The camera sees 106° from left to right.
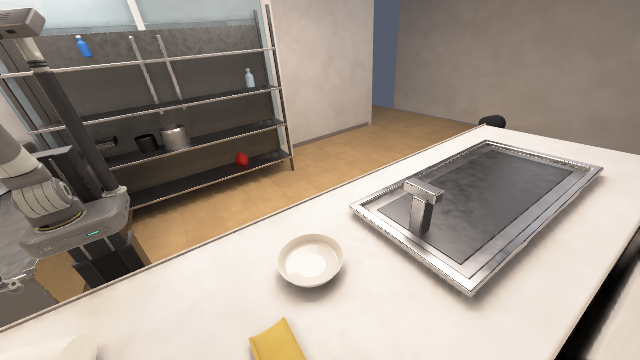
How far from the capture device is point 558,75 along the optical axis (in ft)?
11.866

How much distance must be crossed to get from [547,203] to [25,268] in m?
2.447

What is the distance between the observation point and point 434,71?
5.180 m

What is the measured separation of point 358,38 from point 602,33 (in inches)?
130.11

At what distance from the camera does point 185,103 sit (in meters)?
2.661

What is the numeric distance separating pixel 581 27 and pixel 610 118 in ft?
4.278

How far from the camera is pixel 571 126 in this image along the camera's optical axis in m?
3.681

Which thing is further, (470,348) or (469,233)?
(469,233)

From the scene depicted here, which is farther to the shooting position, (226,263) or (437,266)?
(226,263)

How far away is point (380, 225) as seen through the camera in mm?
1064

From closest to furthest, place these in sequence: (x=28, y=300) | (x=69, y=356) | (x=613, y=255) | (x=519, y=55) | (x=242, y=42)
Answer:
(x=69, y=356) < (x=613, y=255) < (x=28, y=300) < (x=242, y=42) < (x=519, y=55)

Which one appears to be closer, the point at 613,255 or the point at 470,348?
the point at 470,348

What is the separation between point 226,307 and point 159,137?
286.1 centimetres

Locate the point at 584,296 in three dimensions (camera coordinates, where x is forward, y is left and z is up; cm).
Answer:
(77.4, -84.7, -37.3)

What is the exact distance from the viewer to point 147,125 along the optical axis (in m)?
2.864

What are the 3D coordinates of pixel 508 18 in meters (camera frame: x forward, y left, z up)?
(3.880, -3.026, 2.592)

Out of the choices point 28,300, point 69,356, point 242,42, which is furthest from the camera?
point 242,42

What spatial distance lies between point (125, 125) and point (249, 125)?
1.399 meters

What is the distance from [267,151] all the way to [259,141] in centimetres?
21.4

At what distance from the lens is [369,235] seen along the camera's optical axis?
109.4 cm

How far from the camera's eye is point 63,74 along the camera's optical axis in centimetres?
235.0

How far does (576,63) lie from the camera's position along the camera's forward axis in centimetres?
342.5

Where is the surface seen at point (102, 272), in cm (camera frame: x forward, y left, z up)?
(114.8, 103.3, -43.9)
